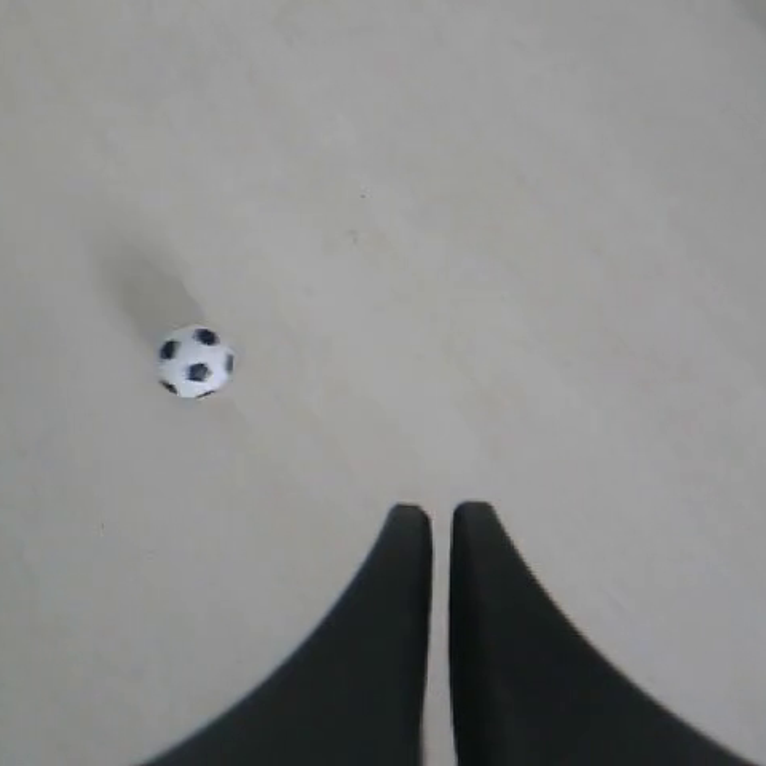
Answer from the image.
Could you estimate how far the ball located at (197, 359) is from the camera?
a. 76.6 centimeters b. 39.9 centimeters
Answer: b
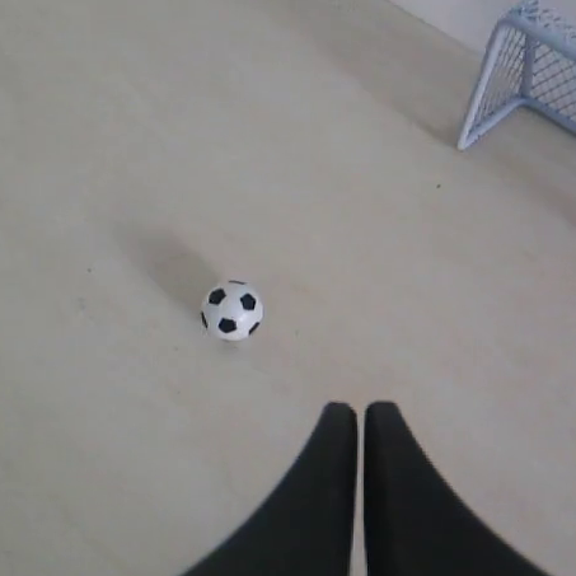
Could you estimate how far the ball located at (232, 308) is from the camera?
a. 35.2 centimeters b. 17.0 centimeters
Answer: a
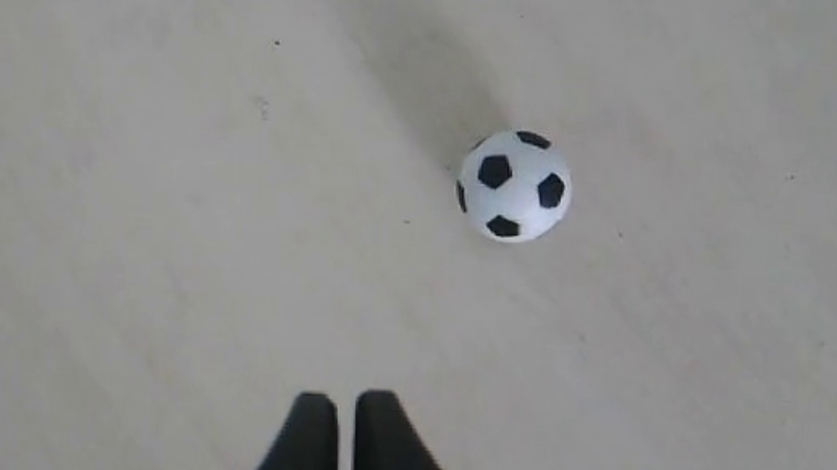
Could you estimate how far the ball located at (514, 180) is from the camera?
a. 47.0 centimeters b. 23.5 centimeters
Answer: b
